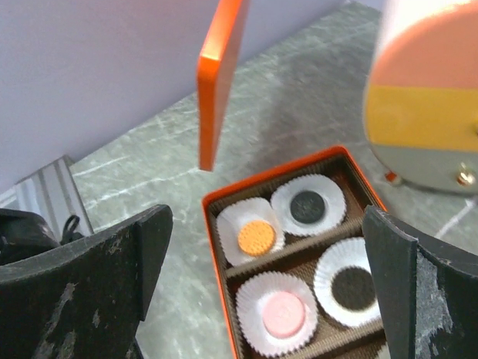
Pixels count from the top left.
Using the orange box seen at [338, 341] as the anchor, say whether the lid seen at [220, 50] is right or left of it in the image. Left
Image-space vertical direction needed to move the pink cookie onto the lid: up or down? Up
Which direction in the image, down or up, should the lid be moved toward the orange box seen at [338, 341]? Down
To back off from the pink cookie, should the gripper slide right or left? Left
